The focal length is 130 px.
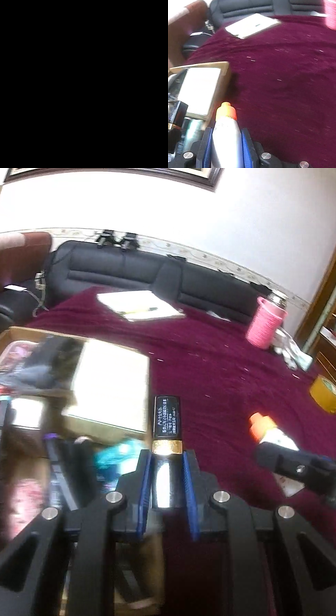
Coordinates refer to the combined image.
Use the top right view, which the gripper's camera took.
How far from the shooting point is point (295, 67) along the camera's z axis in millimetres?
302

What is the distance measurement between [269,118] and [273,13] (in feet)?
4.355

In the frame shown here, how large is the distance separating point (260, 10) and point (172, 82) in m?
1.334

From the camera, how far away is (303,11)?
1.129 m

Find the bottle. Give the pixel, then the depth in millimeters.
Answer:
[227,135], 95 millimeters

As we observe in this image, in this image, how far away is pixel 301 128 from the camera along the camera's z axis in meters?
0.197

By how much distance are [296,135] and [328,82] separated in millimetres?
144

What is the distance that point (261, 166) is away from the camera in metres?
0.070

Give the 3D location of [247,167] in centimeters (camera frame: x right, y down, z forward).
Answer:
(0.0, 5.5, 7.3)

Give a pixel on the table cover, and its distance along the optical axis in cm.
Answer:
(306,87), 25.3 cm

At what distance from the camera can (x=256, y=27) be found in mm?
497

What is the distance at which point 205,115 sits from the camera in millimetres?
202

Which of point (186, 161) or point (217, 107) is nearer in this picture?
point (186, 161)

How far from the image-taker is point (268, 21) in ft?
1.715

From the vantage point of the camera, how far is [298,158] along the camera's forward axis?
16.4 centimetres

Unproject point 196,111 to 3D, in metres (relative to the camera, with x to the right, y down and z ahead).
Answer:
(-0.097, 0.048, 0.204)

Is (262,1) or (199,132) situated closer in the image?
(199,132)

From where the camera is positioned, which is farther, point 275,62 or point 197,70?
point 275,62

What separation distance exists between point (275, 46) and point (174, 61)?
124.3 cm
